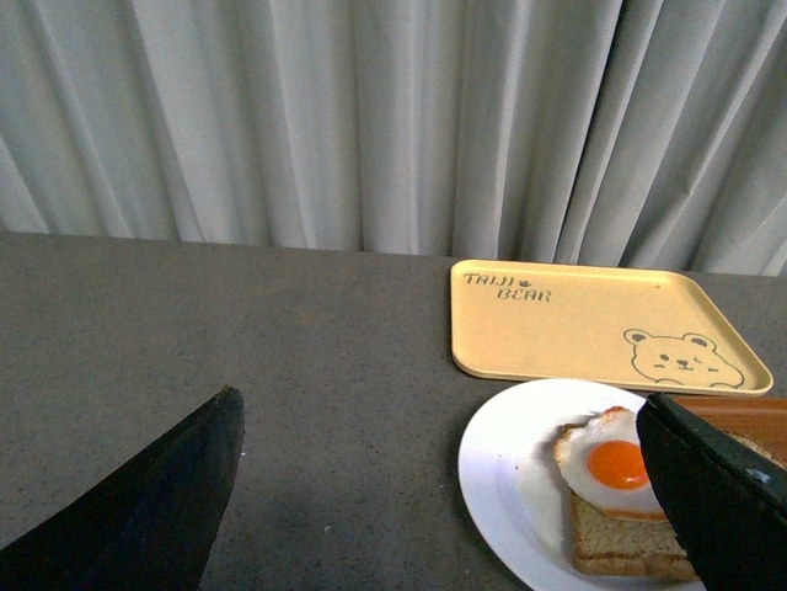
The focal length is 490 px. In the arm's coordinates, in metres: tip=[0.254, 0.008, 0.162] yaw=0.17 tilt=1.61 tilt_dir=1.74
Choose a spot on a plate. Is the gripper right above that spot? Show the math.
Plate: at (506, 474)
Where the gripper would land: below the image
Error right in the image: about 0.083 m
Error up in the image: about 0.185 m
Image right, in the arm's axes = (cos(yaw), sin(yaw)) = (cos(0.17), sin(0.17)) = (0.986, 0.169)
Image up, in the arm's axes = (-sin(yaw), cos(yaw)) = (-0.169, 0.986)
Move = error right * image right + error up * image up = 0.083 * (0.986, 0.169) + 0.185 * (-0.169, 0.986) = (0.051, 0.196) m
Target = tip + move = (0.254, 0.008) + (0.051, 0.196) = (0.305, 0.204) m
Distance to move = sqrt(0.051^2 + 0.196^2) = 0.203 m
Lined up (within 0.02 m)? 0.203 >= 0.02, so no
